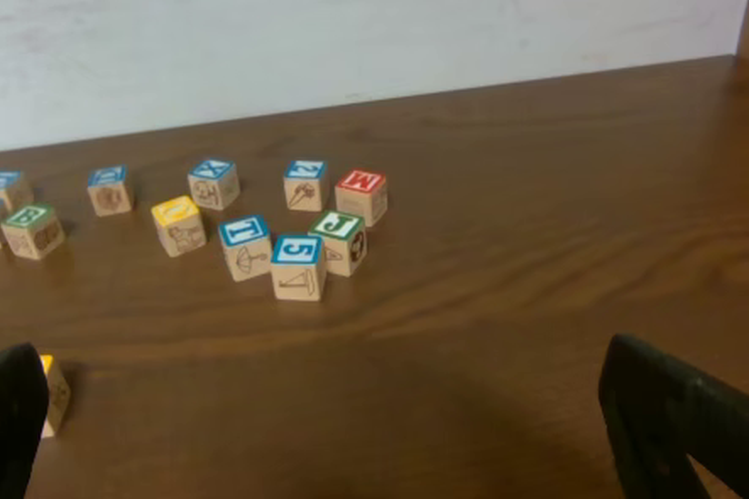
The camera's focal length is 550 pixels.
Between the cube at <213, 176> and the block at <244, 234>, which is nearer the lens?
the block
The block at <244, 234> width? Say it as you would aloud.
three centimetres
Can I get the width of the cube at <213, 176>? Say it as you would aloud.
four centimetres
